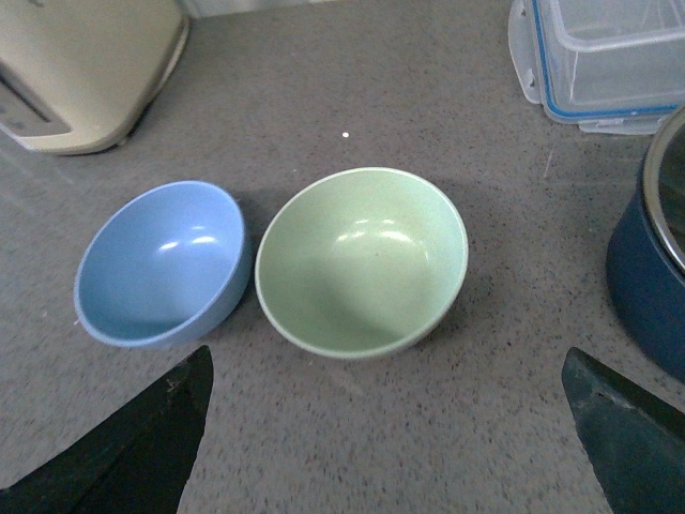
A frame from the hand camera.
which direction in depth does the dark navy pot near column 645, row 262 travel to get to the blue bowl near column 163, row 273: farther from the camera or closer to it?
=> farther
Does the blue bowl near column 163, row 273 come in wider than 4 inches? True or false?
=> true
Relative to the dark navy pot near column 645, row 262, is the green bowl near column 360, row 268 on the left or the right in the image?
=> left
